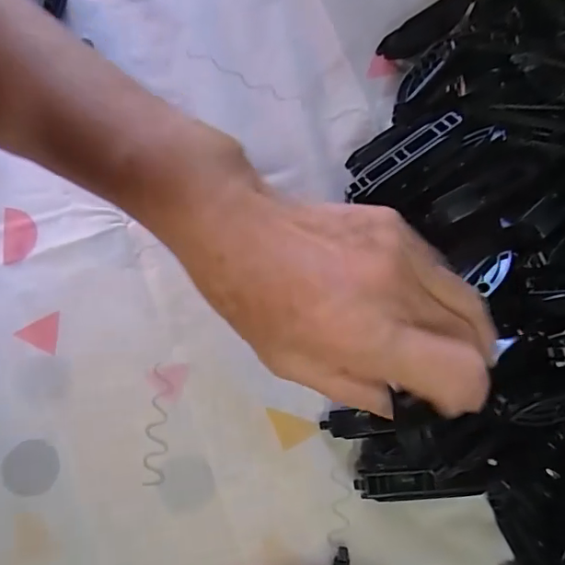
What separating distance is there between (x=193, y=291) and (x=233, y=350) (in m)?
0.044

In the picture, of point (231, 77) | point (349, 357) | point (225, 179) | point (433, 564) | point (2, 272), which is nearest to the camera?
point (349, 357)

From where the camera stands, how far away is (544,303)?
28.9 centimetres

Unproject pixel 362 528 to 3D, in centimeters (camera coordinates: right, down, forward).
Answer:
(4.6, 14.2, 29.3)

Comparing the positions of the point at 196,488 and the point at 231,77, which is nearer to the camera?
the point at 196,488

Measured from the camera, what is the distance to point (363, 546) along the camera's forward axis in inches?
11.44

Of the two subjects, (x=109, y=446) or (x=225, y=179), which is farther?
(x=109, y=446)

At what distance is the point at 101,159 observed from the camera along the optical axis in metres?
0.207

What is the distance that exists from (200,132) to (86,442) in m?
0.194

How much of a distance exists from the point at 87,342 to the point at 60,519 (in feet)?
0.340

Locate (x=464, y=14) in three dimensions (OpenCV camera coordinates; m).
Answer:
(0.126, -0.186, 0.384)

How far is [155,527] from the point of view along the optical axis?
290 mm

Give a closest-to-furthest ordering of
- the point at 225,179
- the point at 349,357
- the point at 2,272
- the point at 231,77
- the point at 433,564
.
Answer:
the point at 349,357
the point at 225,179
the point at 433,564
the point at 2,272
the point at 231,77

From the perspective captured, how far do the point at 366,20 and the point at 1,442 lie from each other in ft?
1.215

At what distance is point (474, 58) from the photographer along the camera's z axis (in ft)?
1.081

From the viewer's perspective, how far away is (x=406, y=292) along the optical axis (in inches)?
7.72

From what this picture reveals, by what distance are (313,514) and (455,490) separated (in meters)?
0.082

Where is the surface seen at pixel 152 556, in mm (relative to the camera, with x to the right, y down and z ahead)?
(-74, 156, 285)

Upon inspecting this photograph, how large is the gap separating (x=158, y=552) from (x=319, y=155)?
10.52 inches

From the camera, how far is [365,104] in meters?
0.375

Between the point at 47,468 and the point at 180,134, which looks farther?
the point at 47,468

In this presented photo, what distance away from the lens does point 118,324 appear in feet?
1.051

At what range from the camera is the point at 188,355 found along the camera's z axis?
12.54 inches
